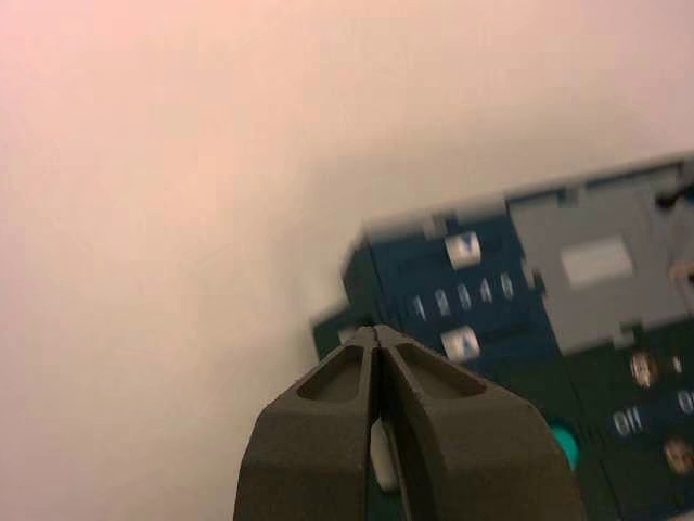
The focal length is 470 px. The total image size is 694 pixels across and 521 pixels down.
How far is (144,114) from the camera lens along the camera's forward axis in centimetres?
39.0

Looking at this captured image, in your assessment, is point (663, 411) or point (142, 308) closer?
point (663, 411)

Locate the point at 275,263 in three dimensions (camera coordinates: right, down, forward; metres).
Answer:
(-0.056, 0.002, 0.370)

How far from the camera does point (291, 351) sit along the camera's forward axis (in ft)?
1.166

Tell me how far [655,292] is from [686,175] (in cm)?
9.7

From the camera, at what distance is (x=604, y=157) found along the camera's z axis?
0.428m

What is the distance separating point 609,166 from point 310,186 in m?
0.272

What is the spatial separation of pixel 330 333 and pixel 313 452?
210 millimetres

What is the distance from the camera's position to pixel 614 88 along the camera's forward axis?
0.451m

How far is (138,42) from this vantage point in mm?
407

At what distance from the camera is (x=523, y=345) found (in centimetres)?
29.2

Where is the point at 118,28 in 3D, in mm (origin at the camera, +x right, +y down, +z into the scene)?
(-201, -204, 409)

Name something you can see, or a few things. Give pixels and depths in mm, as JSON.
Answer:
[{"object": "top switch", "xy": [645, 370], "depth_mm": 298}]

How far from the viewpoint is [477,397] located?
0.291 feet

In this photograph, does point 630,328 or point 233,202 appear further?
point 233,202

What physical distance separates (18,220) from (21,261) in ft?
0.106

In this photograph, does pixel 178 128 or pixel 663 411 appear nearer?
pixel 663 411

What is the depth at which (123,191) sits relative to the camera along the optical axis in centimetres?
37.1
